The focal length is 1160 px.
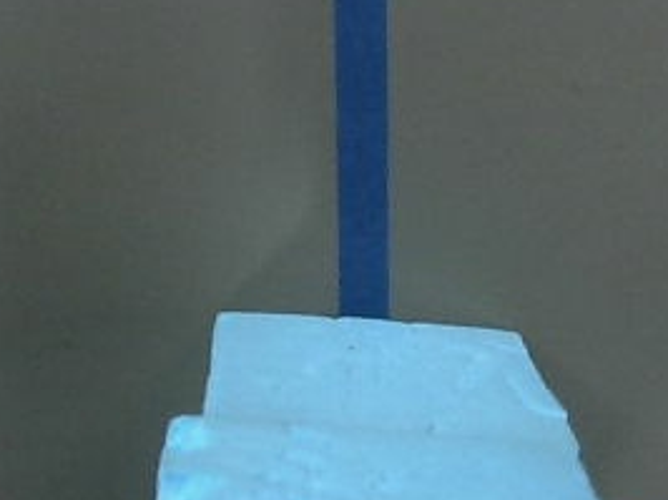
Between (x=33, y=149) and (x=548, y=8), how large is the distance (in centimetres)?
10.2

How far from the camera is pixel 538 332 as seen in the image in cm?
23.8

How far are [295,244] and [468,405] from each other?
0.176 feet

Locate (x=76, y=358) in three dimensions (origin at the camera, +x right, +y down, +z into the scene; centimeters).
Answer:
(-5.2, 2.2, 23.6)

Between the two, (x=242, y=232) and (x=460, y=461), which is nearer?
(x=460, y=461)

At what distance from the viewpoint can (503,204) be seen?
0.23 meters

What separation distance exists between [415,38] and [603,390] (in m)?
0.08

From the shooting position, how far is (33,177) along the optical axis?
0.23 metres

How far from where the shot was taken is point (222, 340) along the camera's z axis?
21.9 centimetres

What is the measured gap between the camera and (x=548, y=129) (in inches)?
8.93

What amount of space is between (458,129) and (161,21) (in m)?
0.06

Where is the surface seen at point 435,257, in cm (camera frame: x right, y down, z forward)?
(2.0, 0.2, 23.3)

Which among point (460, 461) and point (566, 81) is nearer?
point (460, 461)

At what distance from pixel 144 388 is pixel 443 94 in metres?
0.09

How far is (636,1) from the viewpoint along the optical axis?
22.1 centimetres

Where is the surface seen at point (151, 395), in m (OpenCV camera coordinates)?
(-0.037, 0.030, 0.238)

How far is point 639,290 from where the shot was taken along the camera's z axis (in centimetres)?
23.6

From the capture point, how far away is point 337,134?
0.23m

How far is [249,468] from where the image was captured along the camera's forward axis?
0.17 m

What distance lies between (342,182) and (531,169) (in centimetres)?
3.7

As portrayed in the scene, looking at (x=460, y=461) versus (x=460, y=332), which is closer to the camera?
(x=460, y=461)
